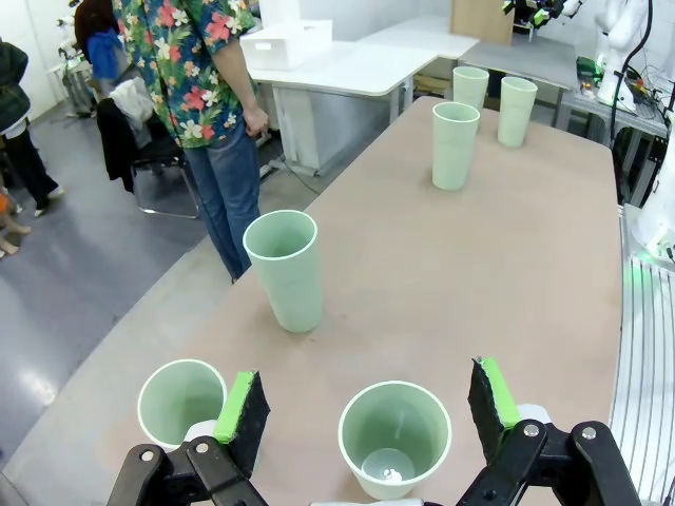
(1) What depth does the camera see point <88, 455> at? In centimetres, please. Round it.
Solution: 120 centimetres
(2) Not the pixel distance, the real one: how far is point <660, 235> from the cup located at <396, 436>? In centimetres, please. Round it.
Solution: 86 centimetres
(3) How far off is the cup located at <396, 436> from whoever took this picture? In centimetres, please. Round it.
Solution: 38 centimetres
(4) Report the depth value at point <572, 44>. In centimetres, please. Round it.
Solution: 215 centimetres
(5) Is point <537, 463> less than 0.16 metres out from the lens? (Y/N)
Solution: Y
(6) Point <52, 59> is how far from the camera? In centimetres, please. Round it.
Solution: 370 centimetres
